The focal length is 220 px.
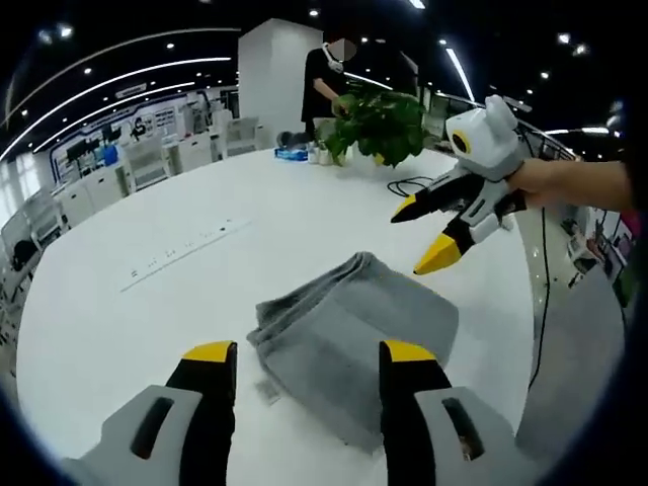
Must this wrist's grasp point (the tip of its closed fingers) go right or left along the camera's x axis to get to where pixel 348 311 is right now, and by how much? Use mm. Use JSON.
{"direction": "right", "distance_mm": 37}

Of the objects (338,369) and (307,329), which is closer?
(338,369)

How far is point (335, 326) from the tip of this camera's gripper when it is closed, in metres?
0.095

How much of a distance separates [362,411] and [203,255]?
33.1 centimetres

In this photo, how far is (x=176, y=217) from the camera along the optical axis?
0.447 metres

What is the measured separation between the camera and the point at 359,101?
55.7 centimetres

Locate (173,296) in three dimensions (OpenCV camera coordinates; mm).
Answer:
(-211, 74, 259)

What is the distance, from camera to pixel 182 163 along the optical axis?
2.034 meters

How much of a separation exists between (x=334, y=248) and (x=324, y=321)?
0.167 meters

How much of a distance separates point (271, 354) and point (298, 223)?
0.926 ft

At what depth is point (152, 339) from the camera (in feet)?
0.641

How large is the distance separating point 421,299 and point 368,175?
56.4cm

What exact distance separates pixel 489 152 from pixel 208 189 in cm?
67.2

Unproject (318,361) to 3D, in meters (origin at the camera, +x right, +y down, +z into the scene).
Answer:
(0.001, 0.108, 0.181)

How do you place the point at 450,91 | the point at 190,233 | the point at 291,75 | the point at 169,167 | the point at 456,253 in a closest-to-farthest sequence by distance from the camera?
the point at 456,253, the point at 190,233, the point at 169,167, the point at 291,75, the point at 450,91

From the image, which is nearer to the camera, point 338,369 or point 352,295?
point 338,369

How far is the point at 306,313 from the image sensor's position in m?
0.221

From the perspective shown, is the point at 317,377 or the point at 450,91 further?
the point at 450,91

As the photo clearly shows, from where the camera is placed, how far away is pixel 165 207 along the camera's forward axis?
496 millimetres

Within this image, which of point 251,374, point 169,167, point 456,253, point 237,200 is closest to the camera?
point 456,253

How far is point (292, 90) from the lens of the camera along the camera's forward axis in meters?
2.405

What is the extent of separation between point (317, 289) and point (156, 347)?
8.70 inches

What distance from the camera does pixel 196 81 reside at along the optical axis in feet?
12.994

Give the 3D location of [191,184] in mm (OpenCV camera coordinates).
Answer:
(-432, -211, 630)

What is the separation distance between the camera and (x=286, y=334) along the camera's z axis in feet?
0.652

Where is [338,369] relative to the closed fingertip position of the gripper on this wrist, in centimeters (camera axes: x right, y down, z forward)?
(2.2, 6.3, 5.0)

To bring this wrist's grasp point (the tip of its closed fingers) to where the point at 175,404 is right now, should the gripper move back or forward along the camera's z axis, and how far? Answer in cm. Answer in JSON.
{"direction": "back", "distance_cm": 8.2}
